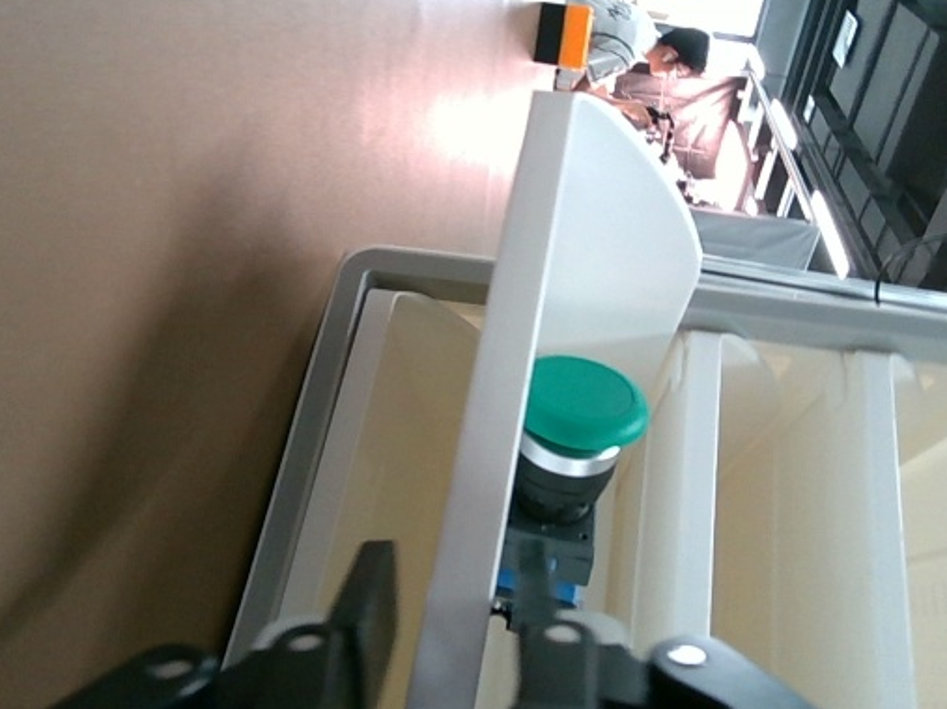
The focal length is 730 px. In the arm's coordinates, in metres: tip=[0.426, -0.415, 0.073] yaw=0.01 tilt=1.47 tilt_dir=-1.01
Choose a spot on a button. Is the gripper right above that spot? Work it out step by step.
Button: at (579, 413)
Going straight down, the gripper lands at: (125, 520)
Error right in the picture ~ 0.044 m
Error up in the picture ~ 0.002 m
Picture right, in the arm's axes = (cos(yaw), sin(yaw)) = (cos(0.01), sin(0.01)) = (1.000, 0.010)
Picture up, in the arm's axes = (-sin(yaw), cos(yaw)) = (-0.010, 1.000)
Move = error right * picture right + error up * picture up = 0.044 * (1.000, 0.010) + 0.002 * (-0.010, 1.000) = (0.044, 0.002) m
Goal = tip + move = (0.426, -0.415) + (0.044, 0.002) = (0.470, -0.413) m
Distance to move = sqrt(0.044**2 + 0.002**2) = 0.044 m
Lined up (within 0.02 m)? 0.044 >= 0.02, so no
